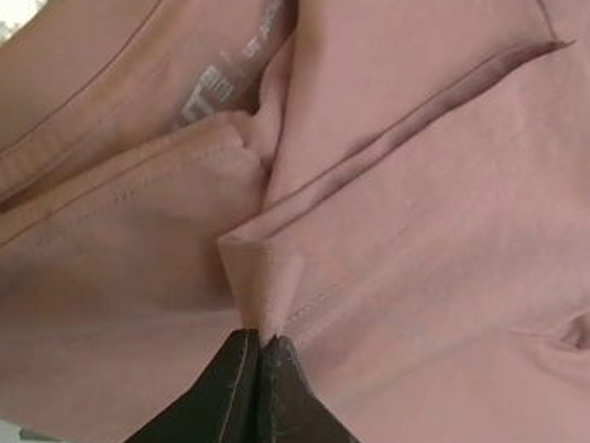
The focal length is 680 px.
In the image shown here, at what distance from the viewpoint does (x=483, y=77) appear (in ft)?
0.750

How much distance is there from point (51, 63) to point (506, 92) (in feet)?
0.484

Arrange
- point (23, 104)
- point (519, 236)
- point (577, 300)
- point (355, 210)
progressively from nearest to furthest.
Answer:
point (23, 104), point (355, 210), point (519, 236), point (577, 300)

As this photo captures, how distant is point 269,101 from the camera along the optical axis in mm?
182

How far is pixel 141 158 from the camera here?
0.553 ft

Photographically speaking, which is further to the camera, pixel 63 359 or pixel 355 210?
pixel 355 210

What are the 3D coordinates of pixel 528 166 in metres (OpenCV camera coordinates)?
(0.085, -0.020, 0.244)

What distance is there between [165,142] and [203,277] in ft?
0.128

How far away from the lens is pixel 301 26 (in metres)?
0.186

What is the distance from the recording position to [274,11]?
187 millimetres

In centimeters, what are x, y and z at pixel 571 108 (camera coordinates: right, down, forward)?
(10.2, -4.2, 24.9)

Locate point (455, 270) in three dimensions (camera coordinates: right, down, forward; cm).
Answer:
(5.6, 1.7, 23.4)

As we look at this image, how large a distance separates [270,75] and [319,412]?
111mm

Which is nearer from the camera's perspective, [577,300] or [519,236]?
[519,236]

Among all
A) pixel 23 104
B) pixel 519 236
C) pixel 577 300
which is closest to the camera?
pixel 23 104

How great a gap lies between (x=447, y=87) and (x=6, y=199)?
0.454ft

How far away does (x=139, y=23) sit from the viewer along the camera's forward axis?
0.167 m

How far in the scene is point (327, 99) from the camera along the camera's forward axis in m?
0.191

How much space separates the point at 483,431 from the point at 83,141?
0.217 meters

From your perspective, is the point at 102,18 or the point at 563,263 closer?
the point at 102,18

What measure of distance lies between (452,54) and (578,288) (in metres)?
0.115

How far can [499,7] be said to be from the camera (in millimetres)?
225

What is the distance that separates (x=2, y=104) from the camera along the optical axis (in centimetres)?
15.5
